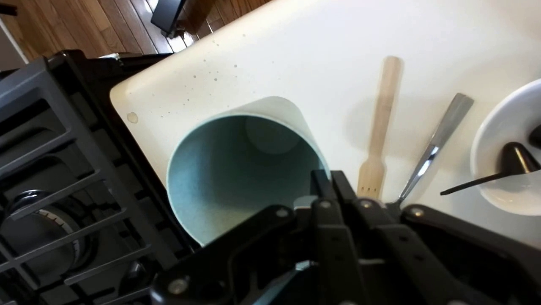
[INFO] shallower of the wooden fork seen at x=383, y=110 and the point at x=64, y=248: The wooden fork seen at x=383, y=110
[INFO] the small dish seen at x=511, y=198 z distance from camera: 0.315 m
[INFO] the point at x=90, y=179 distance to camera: 0.341 m
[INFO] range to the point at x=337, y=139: 0.330 m
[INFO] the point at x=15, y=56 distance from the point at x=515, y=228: 1.771 m
